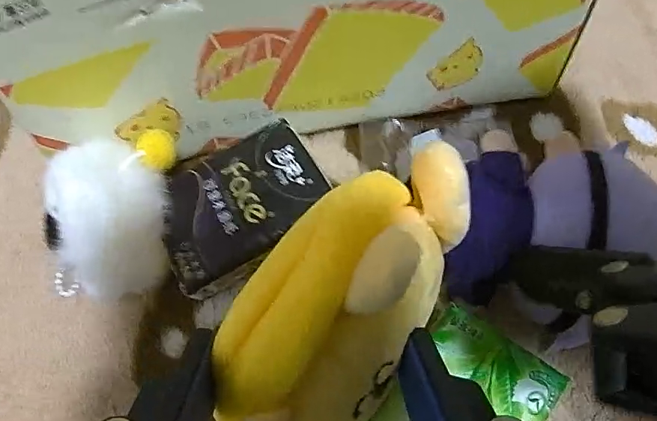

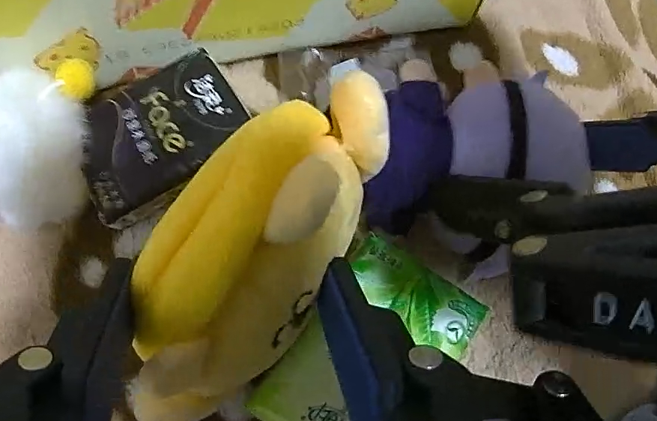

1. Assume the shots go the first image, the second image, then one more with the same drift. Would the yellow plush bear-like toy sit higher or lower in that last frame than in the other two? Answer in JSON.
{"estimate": "higher"}
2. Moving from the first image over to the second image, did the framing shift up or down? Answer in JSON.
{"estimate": "down"}
